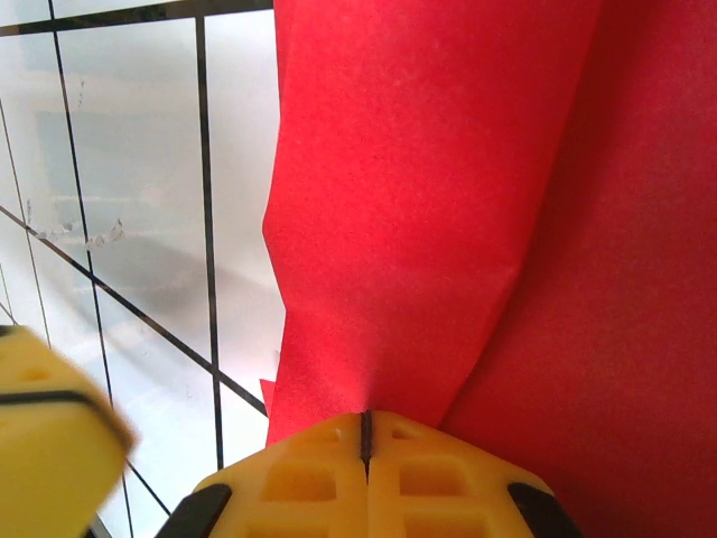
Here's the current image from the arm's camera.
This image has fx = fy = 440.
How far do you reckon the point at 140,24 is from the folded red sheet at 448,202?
108 mm.
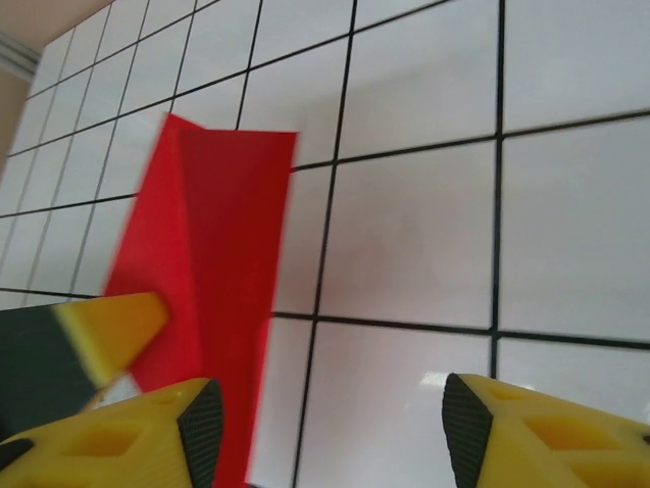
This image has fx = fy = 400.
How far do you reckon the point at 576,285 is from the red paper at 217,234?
152 mm.
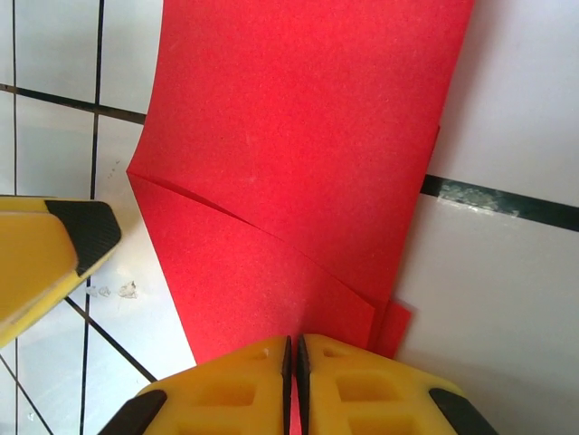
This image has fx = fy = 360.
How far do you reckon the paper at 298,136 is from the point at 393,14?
32 mm.
